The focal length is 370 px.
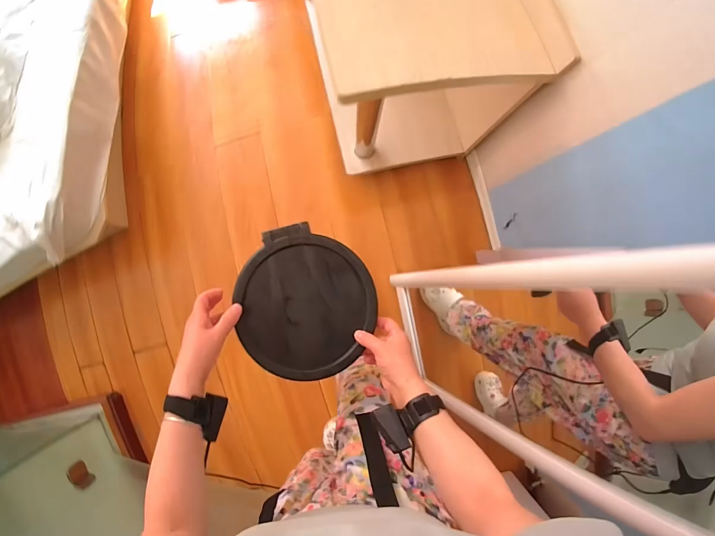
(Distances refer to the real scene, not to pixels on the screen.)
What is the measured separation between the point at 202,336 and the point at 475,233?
0.946 metres

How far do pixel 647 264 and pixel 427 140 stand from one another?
2.352 ft

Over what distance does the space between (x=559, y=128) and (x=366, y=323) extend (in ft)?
1.825

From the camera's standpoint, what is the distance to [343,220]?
1132mm

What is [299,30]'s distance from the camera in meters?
1.113

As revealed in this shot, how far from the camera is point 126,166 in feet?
3.647

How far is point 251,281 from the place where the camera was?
0.548 metres

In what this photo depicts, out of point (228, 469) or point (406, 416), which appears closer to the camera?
point (406, 416)

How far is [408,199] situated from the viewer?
116.0cm

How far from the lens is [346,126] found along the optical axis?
1.059 meters

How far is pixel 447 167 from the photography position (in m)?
1.162

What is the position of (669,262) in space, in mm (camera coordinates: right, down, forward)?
(592, -24, 513)

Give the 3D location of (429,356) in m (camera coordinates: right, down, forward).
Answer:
(0.236, 0.291, 1.174)

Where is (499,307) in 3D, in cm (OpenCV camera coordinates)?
(49.4, 13.5, 121.3)

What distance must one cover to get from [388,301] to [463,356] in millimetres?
351

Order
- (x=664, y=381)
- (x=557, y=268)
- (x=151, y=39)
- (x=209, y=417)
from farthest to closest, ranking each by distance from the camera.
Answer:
(x=151, y=39)
(x=557, y=268)
(x=664, y=381)
(x=209, y=417)

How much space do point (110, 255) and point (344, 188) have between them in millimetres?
879

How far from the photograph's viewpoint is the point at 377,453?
0.523 m

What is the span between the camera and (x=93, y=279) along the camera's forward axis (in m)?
1.107

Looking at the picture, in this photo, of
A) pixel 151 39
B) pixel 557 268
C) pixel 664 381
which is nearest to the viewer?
pixel 664 381

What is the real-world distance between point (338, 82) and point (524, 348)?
2.331 ft

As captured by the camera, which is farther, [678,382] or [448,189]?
[448,189]

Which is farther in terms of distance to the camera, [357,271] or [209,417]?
[357,271]
